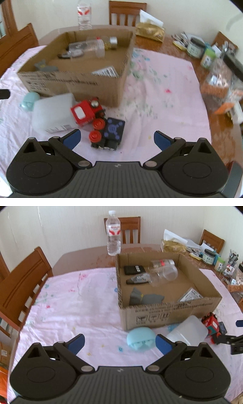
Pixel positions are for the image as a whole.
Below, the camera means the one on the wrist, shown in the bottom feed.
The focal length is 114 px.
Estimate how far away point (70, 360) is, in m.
0.065
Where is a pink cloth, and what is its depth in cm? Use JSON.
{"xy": [68, 303], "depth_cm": 29.7}
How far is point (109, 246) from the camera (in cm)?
45.8
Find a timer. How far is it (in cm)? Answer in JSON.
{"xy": [134, 269], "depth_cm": 35.5}
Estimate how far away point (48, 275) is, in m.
0.429
